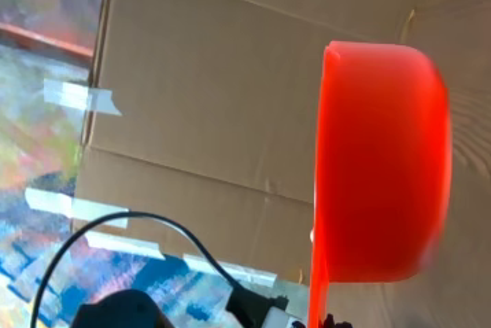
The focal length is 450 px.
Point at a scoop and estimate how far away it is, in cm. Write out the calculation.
Position in the image: (381, 188)
Edge pixels: (316, 203), (446, 209)
Size in pixels = sqrt((446 - 316)**2 + (209 - 203)**2) = 130 px
True size ~ 2.7 cm
Depth = focal length * true size / size in pixels = 450 * 2.7 / 130 = 9.3 cm
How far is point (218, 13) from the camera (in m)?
0.894
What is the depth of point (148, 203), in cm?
102.9
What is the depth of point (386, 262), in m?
0.093
